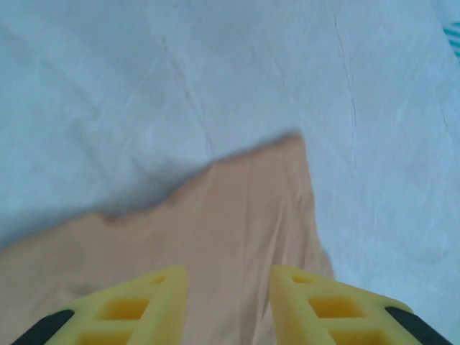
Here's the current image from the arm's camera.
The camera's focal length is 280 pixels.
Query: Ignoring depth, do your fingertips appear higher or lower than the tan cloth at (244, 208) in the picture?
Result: lower
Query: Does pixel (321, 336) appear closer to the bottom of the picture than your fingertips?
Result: yes
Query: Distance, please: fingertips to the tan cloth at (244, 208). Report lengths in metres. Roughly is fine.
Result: 0.09
